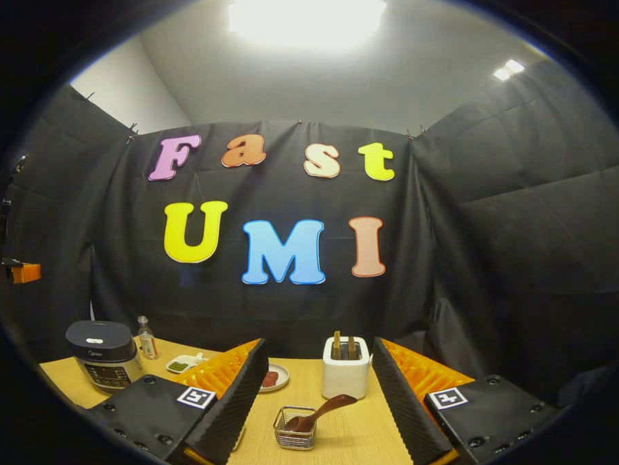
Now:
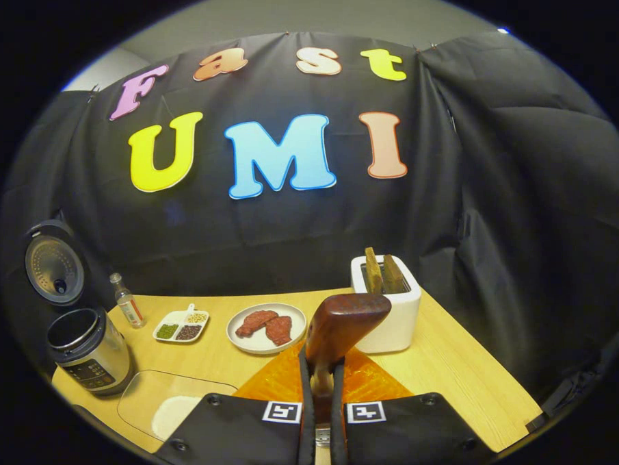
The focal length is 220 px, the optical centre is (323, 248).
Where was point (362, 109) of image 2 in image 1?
[353, 213]
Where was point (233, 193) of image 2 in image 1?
[245, 278]
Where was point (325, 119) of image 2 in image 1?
[321, 225]
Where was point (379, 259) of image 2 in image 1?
[344, 339]
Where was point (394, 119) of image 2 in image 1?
[378, 223]
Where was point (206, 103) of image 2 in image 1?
[230, 193]
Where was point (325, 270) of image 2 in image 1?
[310, 345]
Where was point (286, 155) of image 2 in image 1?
[289, 254]
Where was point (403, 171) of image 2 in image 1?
[381, 270]
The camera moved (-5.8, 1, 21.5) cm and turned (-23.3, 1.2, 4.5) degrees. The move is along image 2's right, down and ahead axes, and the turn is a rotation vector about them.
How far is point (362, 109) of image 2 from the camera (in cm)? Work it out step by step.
In image 1: (353, 213)
Lens distortion: too large to triangulate
Depth by eye ≈ 70.1 cm
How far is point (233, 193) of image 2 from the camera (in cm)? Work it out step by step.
In image 1: (245, 278)
Lens distortion: too large to triangulate
Depth by eye ≈ 69.7 cm
